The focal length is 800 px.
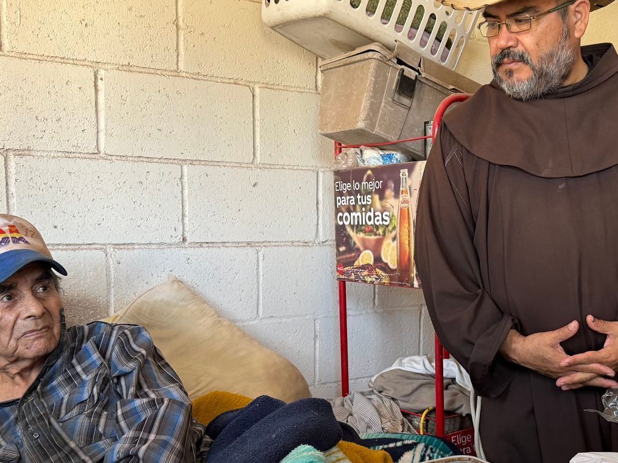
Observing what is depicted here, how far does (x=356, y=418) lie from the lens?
233cm

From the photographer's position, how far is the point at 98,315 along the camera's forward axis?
7.33ft

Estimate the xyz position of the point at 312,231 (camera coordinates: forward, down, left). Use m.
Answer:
(2.59, 0.00, -0.01)

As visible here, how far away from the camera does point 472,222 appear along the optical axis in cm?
195

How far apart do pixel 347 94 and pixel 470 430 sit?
3.54 ft

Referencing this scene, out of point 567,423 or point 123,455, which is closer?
point 123,455

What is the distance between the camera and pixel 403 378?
8.24ft

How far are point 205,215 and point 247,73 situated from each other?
17.4 inches

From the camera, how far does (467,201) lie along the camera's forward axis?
1945mm

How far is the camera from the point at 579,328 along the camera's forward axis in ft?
5.96

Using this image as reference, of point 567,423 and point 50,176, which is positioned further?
point 50,176

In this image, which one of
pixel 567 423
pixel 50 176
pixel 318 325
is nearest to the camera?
pixel 567 423

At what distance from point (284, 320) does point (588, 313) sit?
103cm

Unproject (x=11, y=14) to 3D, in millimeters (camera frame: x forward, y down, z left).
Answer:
(2100, -530, 729)

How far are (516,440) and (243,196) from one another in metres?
1.09

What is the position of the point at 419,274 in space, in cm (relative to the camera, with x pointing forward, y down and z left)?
(196, 11, -28)

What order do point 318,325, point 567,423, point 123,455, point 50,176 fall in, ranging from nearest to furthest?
point 123,455 → point 567,423 → point 50,176 → point 318,325

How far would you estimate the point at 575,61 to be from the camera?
1959 millimetres

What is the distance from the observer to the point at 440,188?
6.43 feet

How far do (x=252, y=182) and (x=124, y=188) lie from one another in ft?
1.30

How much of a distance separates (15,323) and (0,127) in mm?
647

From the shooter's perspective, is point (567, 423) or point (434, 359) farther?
point (434, 359)

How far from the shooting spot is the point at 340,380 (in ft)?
8.71
